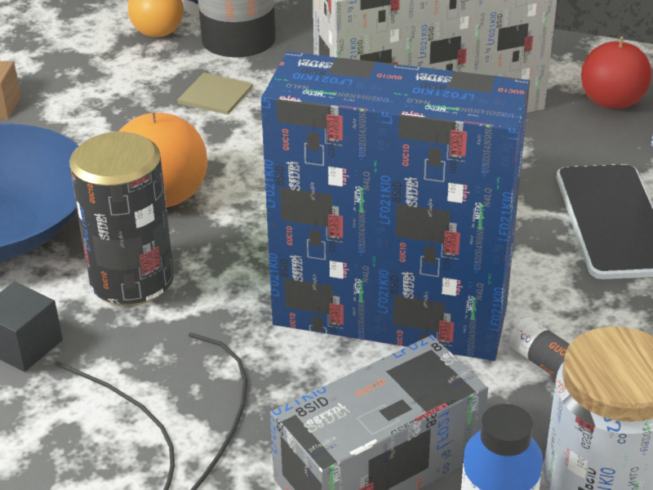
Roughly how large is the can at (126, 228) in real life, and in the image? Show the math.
Real size ≈ 13.3 cm
Opposite edges: (110, 133), (139, 304)
Size in the image = √((139 − 110)² + (304 − 133)²) = 173 px
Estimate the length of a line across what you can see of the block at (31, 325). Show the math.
Real size ≈ 5.6 cm
Opposite edges: (31, 289), (31, 366)
Size in the image = 366 − 289 = 77 px
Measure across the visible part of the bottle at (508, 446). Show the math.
Real size ≈ 4.3 cm
Opposite edges: (466, 446), (538, 446)
Size in the image = 538 − 466 = 72 px
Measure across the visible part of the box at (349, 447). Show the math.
Real size ≈ 14.9 cm
Opposite edges: (277, 482), (484, 384)
Size in the image = √((484 − 277)² + (482 − 384)²) = 229 px
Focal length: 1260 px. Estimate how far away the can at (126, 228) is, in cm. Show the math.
Distance from the camera = focal length × real size ÷ size in the image = 1260 × 13.3 ÷ 173 = 96.9 cm
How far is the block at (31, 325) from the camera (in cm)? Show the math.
Distance from the camera = focal length × real size ÷ size in the image = 1260 × 5.6 ÷ 77 = 91.6 cm
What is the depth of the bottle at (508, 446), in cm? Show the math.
Distance from the camera = focal length × real size ÷ size in the image = 1260 × 4.3 ÷ 72 = 75.2 cm
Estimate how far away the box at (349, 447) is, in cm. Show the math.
Distance from the camera = focal length × real size ÷ size in the image = 1260 × 14.9 ÷ 229 = 82.0 cm
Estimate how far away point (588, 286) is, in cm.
98.6
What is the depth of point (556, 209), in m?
1.064
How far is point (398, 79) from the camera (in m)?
0.844
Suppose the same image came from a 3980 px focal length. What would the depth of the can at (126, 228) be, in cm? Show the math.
Distance from the camera = focal length × real size ÷ size in the image = 3980 × 13.3 ÷ 173 = 306.0 cm
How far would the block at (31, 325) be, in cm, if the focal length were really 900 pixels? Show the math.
Distance from the camera = focal length × real size ÷ size in the image = 900 × 5.6 ÷ 77 = 65.5 cm
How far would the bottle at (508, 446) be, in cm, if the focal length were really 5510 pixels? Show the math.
Distance from the camera = focal length × real size ÷ size in the image = 5510 × 4.3 ÷ 72 = 329.1 cm
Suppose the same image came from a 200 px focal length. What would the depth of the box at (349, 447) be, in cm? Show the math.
Distance from the camera = focal length × real size ÷ size in the image = 200 × 14.9 ÷ 229 = 13.0 cm
